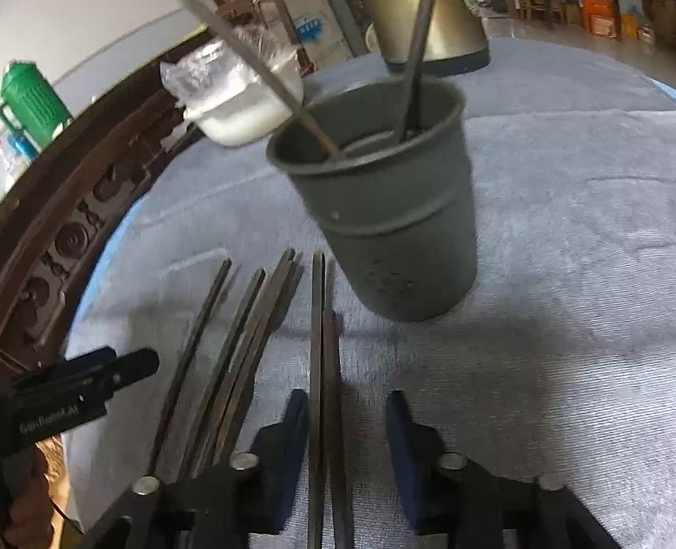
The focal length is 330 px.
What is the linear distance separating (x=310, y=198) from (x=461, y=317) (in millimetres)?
96

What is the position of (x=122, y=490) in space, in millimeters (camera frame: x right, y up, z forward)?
(-154, -146, 158)

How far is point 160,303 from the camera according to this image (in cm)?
25.9

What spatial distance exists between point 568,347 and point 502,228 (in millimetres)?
85

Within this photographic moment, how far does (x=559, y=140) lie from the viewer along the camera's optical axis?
0.700 ft

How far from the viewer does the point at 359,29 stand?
194.4 cm

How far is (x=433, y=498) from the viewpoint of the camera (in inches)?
2.47

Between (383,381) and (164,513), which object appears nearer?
(164,513)

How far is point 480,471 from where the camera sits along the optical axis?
0.066m

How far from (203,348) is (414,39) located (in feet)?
0.681

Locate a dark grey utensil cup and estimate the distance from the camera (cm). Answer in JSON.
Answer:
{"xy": [392, 223], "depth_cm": 11.6}

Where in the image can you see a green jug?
[31,98]

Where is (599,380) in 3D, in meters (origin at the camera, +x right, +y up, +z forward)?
(0.118, -0.044, 0.109)

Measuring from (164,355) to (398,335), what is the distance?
0.171 meters

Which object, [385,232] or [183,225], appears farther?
[183,225]

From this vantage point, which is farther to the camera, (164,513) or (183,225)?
(183,225)

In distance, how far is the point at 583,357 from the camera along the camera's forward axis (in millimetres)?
119

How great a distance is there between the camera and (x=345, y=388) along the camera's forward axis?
154mm

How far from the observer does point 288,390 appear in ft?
0.533
